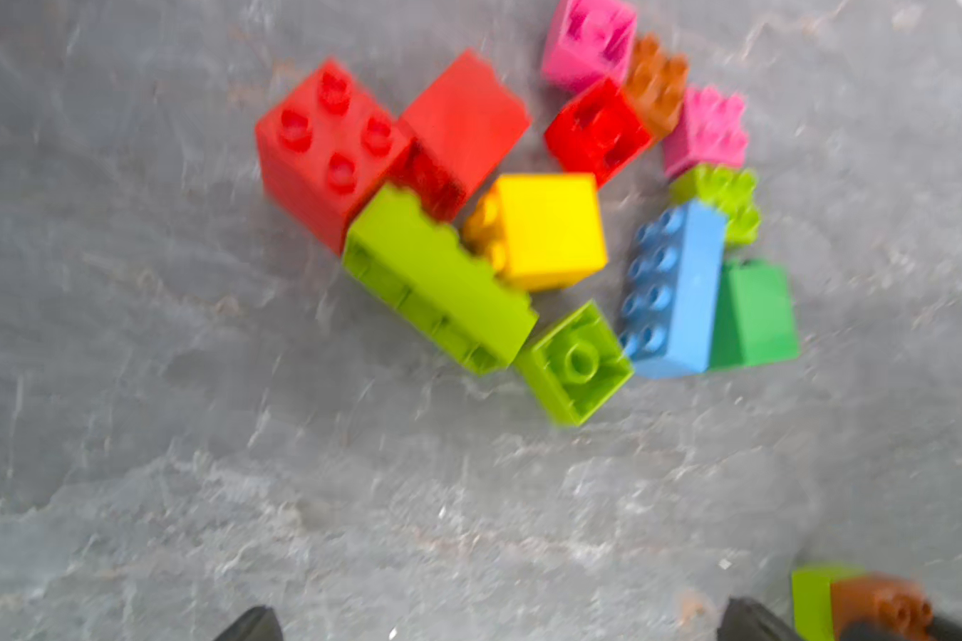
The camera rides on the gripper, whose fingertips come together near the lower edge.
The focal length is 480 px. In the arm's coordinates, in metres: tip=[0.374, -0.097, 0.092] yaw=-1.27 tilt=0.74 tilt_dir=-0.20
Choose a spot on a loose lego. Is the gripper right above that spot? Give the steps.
Loose lego: pixel (545, 228)
Spot straight below the gripper: (403, 552)
Offset right in the picture ≈ 0.039 m
Offset up in the picture ≈ 0.104 m
Picture right, in the arm's axes = (cos(yaw), sin(yaw)) = (cos(-1.27), sin(-1.27)) = (0.296, -0.955)
Picture up, in the arm's axes = (-sin(yaw), cos(yaw)) = (0.955, 0.296)
Move = offset right * picture right + offset up * picture up = 0.039 * (0.296, -0.955) + 0.104 * (0.955, 0.296) = (0.111, -0.006) m
Target = tip + move = (0.374, -0.097) + (0.111, -0.006) = (0.485, -0.103) m
Distance to move = sqrt(0.111^2 + (-0.006)^2) = 0.111 m
Lined up (within 0.02 m)? 0.111 >= 0.02, so no
